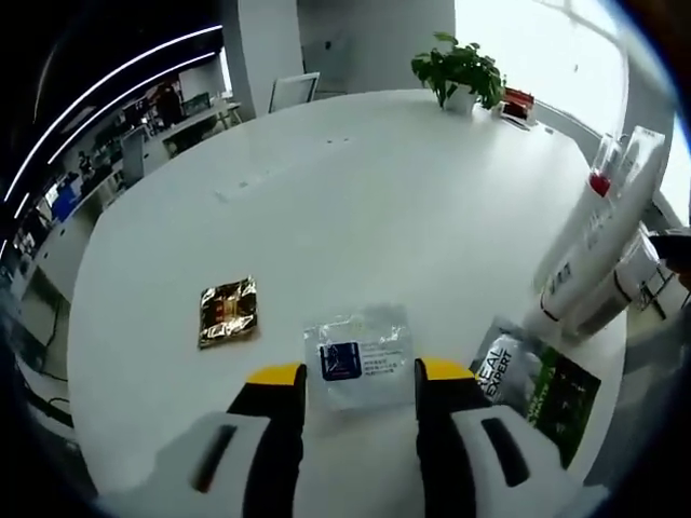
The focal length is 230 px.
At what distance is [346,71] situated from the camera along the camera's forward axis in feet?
7.431

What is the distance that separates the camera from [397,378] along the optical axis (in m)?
0.116

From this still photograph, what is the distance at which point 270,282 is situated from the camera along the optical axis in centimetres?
20.4

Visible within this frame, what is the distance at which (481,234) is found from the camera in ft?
0.747

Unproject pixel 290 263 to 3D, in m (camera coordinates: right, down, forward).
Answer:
(-0.058, 0.005, 0.218)

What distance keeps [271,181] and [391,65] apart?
2.653 meters

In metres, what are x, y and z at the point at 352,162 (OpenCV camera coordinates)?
(0.004, -0.160, 0.358)

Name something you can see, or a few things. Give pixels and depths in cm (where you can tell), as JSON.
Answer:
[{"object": "clear sachet", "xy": [357, 354]}, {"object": "gold sachet", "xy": [228, 312], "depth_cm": 18.1}, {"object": "bottles", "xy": [600, 254]}, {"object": "green pouch", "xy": [534, 385]}, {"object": "white table", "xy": [356, 194], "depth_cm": 28.9}]

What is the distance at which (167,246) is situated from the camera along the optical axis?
25.5 centimetres

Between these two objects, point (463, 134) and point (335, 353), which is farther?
point (463, 134)

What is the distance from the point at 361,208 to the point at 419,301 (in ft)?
0.446

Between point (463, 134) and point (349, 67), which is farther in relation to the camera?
point (349, 67)

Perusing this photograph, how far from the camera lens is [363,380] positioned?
0.380ft

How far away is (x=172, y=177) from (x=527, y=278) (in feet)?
2.489

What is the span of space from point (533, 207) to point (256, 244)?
0.396 m

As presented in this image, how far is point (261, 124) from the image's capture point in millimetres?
643

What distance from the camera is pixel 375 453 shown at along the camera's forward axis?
10.6 centimetres

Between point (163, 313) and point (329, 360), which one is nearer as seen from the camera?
point (329, 360)
